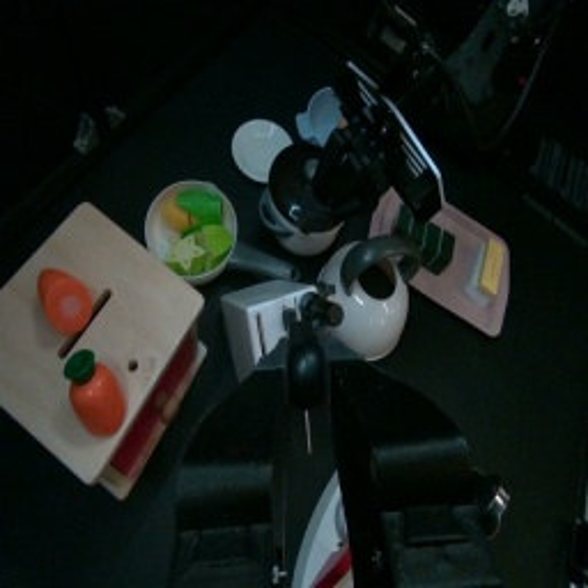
lens-to-point at <426, 350> distance: 45.0 centimeters
Distance (the point at <49, 426>, the point at <568, 547>): 51.9 centimeters
distance from camera to the point at <568, 547>: 39.4 centimeters
sensor-to-point at <226, 359> distance: 40.5 centimeters
camera range to the point at <384, 221>: 49.3 centimeters
the point at <49, 426> camera range: 26.3 centimeters
